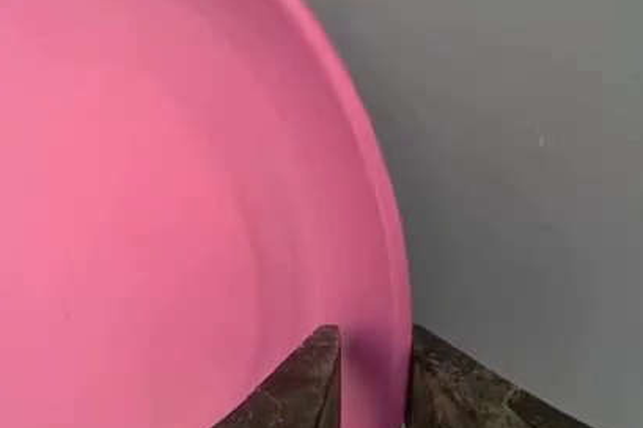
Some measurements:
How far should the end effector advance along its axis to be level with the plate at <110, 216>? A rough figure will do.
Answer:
Along the tool axis, the plate at <110, 216> sits beyond the tool tip by 0.02 metres.
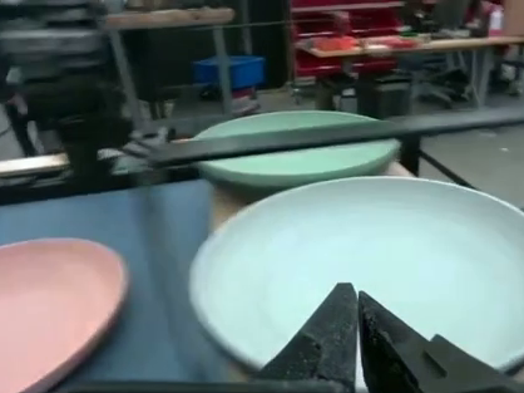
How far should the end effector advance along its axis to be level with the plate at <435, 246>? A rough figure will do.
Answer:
Along the tool axis, the plate at <435, 246> sits beyond the tool tip by 0.16 metres.
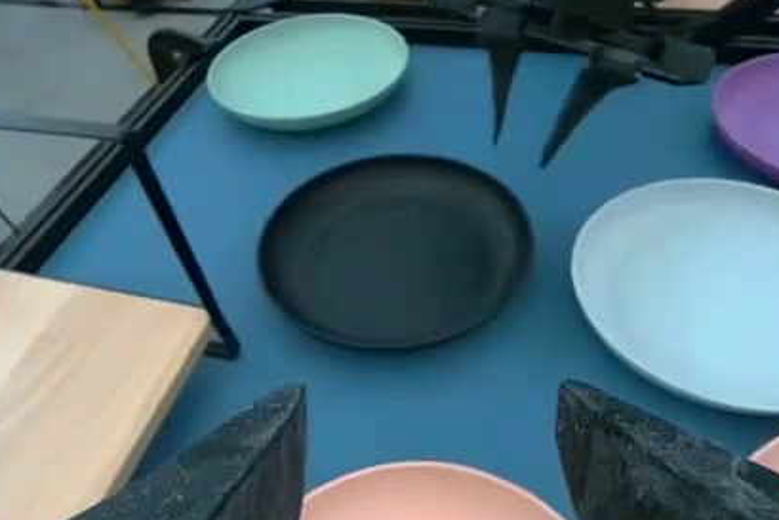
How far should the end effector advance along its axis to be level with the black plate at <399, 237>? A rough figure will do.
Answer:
Along the tool axis, the black plate at <399, 237> sits beyond the tool tip by 0.36 metres.
